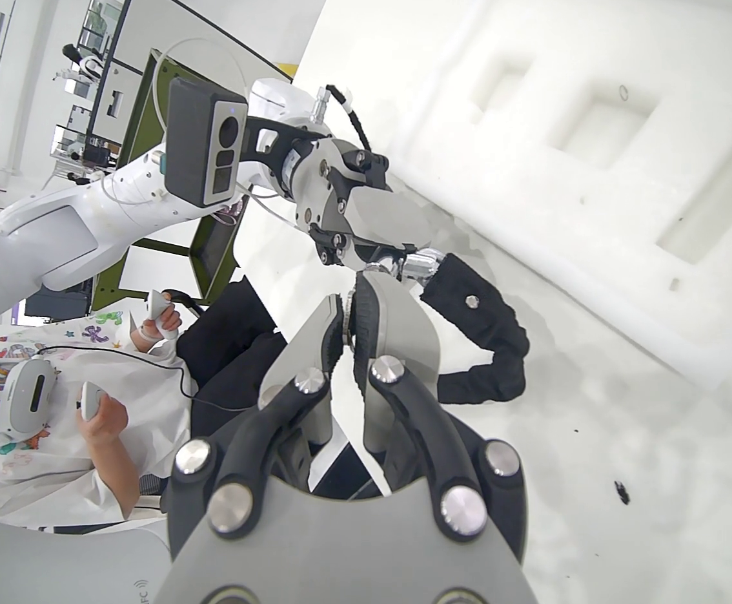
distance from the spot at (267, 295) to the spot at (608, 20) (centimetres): 52
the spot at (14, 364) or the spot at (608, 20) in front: spot at (608, 20)
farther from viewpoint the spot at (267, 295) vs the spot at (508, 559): spot at (267, 295)
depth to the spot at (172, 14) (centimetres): 129
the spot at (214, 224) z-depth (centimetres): 119
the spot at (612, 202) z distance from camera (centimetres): 19
